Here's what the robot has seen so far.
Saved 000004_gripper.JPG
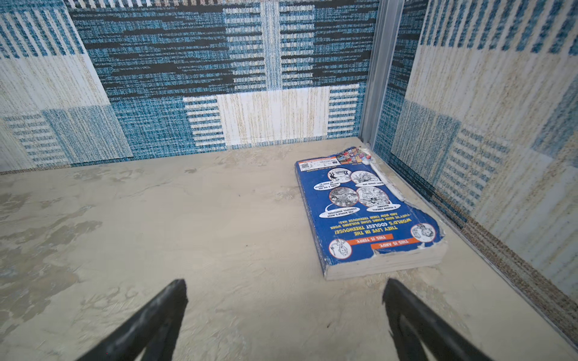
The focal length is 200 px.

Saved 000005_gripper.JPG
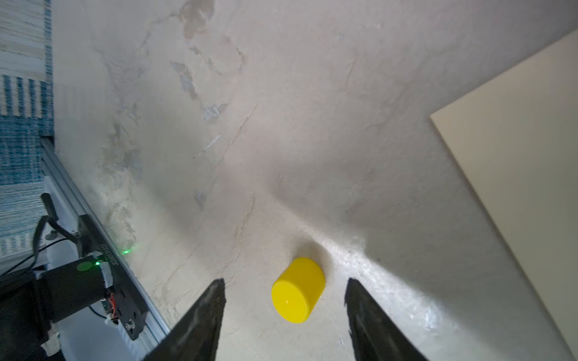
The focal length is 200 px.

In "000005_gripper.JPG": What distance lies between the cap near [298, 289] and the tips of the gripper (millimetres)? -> 17 mm.
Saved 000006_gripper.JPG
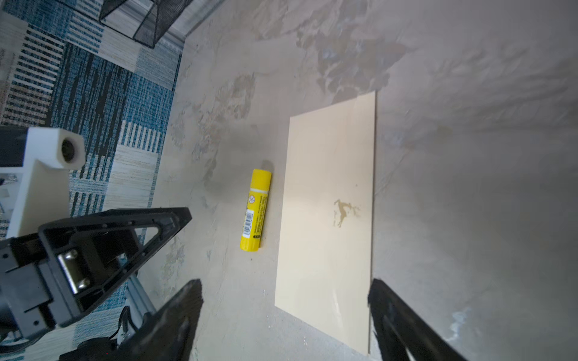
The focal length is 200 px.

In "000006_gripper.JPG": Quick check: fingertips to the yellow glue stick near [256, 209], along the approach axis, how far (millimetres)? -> 155 mm.
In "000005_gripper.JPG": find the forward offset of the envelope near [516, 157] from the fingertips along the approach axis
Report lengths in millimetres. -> 11 mm.
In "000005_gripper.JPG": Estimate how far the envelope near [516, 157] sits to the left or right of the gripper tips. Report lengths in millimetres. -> 89 mm to the right.
